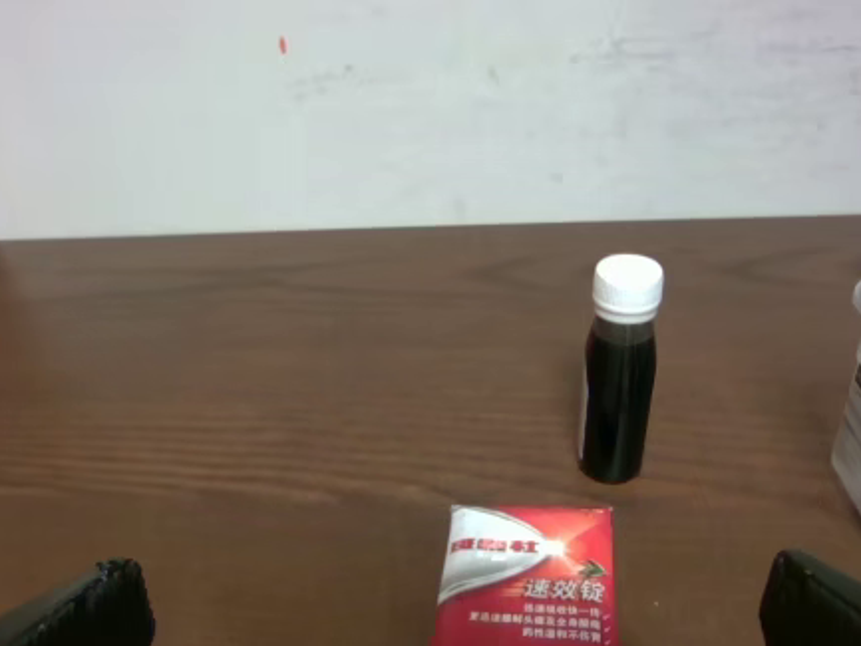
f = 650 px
If I draw an arrow from the white cap near (627, 275) to the gripper, does it point left or right? left
If the camera pans steadily, which direction, left or right, keeps the white cap near (627, 275) in view the longest? right
Laying a cloth over one half of the frame, left or right, which half leaves the bottle near (619, 344) covered? right
